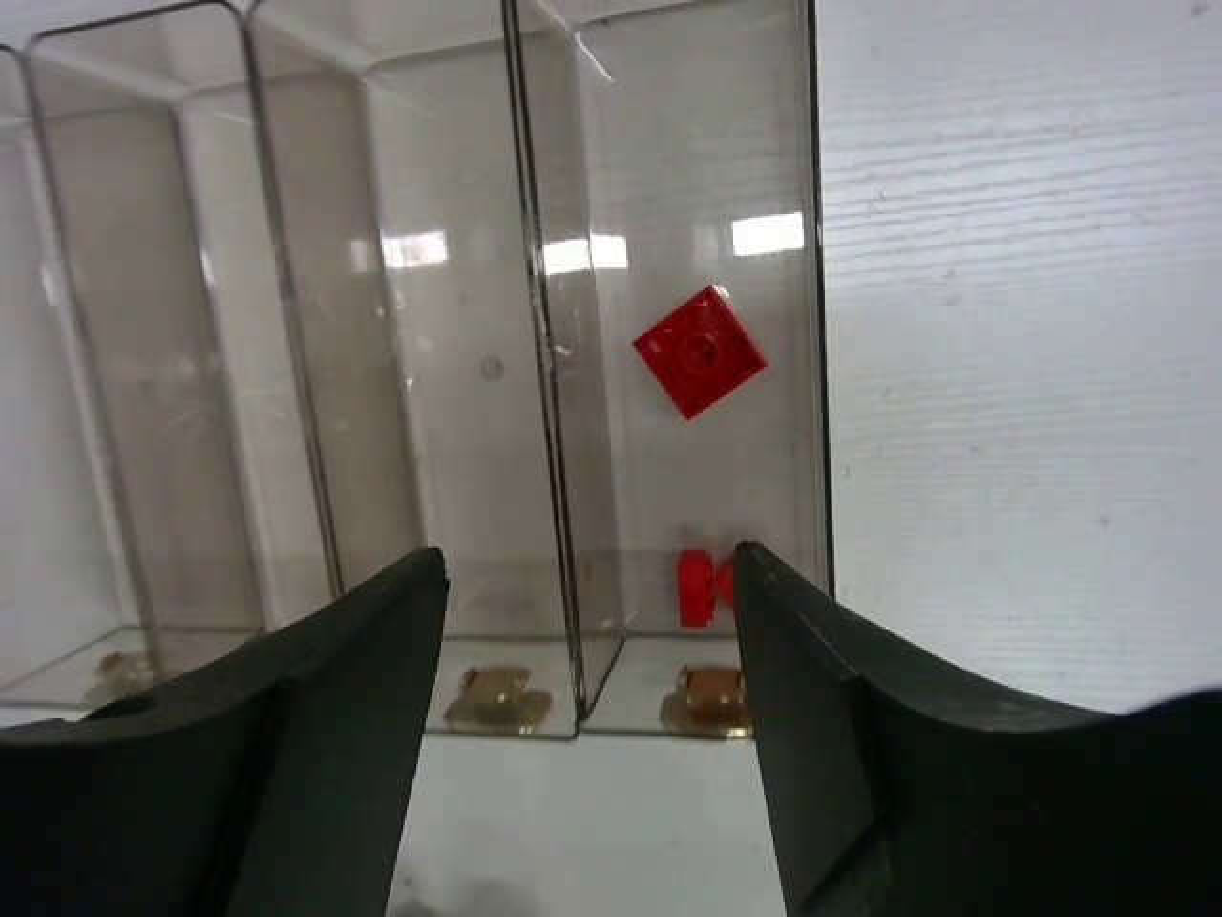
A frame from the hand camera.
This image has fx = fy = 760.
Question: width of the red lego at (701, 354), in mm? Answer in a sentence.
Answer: The breadth of the red lego at (701, 354) is about 31mm.

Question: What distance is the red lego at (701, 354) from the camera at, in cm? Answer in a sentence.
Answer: Looking through the camera, the red lego at (701, 354) is about 24.4cm away.

